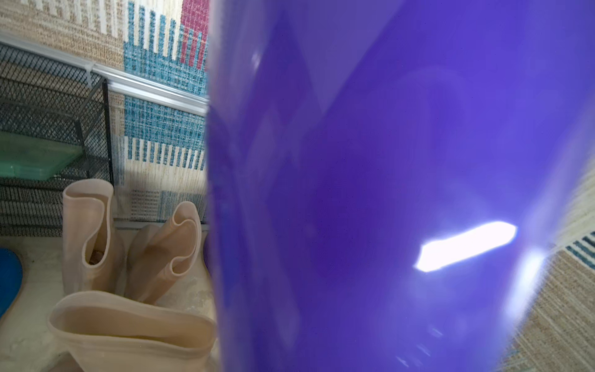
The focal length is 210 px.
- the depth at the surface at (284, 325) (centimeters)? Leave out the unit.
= 13.2
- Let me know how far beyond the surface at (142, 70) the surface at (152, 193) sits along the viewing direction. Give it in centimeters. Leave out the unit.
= 18.5
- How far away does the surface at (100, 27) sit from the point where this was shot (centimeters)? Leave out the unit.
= 32.4
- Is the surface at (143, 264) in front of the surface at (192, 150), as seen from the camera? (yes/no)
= yes
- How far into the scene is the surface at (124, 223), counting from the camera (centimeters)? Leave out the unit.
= 58.2
